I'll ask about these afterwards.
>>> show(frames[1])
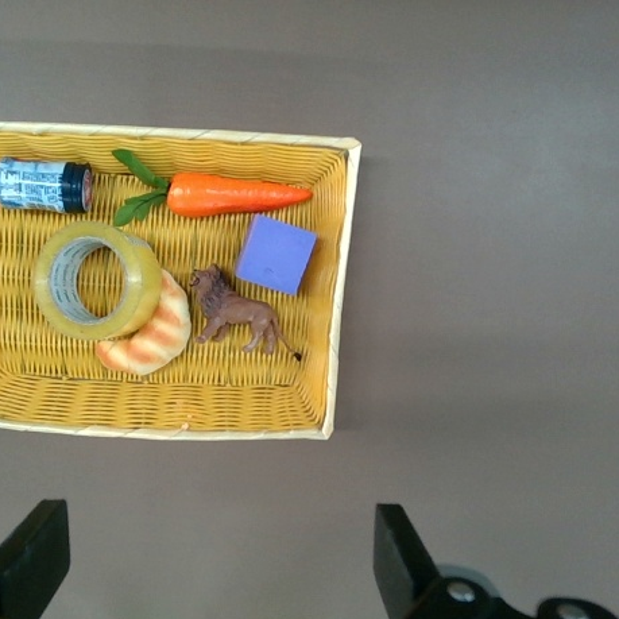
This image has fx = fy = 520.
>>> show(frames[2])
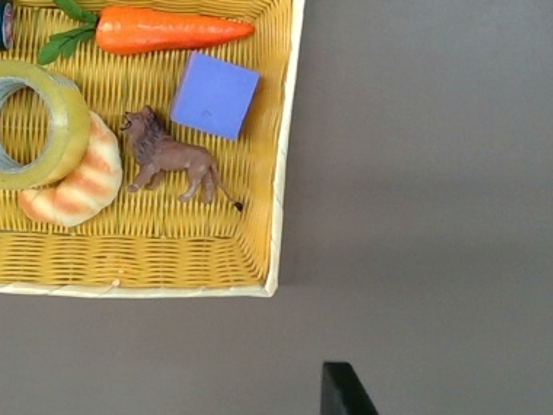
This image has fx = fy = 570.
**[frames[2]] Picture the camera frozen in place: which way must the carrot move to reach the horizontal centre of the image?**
right

